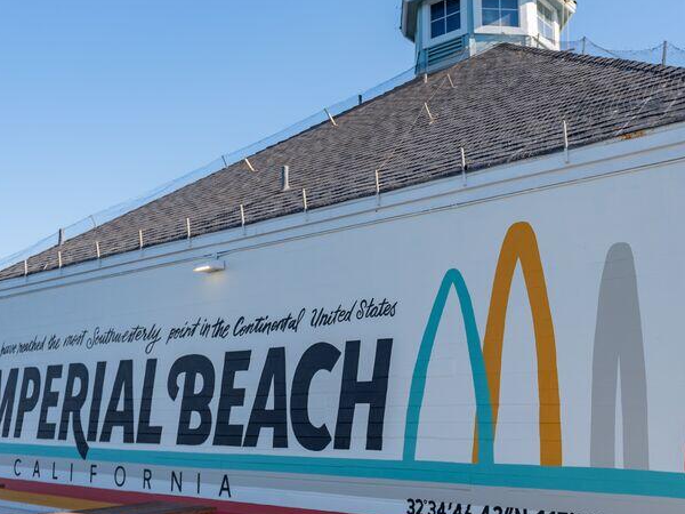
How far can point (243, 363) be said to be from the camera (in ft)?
27.7

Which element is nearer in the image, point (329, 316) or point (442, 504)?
point (442, 504)

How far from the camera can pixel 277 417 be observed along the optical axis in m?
7.92

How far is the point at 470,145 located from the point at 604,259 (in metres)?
2.21

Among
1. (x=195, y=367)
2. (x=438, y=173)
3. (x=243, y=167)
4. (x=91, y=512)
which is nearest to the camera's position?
(x=91, y=512)

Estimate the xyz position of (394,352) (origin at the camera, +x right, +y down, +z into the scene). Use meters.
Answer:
(0.48, 0.88, 7.04)

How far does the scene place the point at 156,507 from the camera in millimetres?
6362

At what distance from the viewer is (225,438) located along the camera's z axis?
8385 mm

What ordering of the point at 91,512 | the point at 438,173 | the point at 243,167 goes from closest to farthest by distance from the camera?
1. the point at 91,512
2. the point at 438,173
3. the point at 243,167

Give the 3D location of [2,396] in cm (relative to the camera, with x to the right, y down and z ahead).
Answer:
(-513, 214, 1209)

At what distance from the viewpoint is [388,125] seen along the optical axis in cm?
1031

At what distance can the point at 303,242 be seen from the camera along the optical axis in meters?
8.17

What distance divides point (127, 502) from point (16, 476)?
112 inches

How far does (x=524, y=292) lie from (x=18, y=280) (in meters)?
8.79

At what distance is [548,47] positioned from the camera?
45.2 feet

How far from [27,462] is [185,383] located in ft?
12.0

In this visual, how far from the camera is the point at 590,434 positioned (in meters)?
5.61

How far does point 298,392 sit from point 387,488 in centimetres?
149

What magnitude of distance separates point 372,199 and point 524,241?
1749 mm

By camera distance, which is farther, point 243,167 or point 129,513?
point 243,167

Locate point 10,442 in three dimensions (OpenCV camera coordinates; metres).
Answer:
(-4.83, 2.73, 11.62)

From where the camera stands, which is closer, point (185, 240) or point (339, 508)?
point (339, 508)

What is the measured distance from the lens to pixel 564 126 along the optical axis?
244 inches
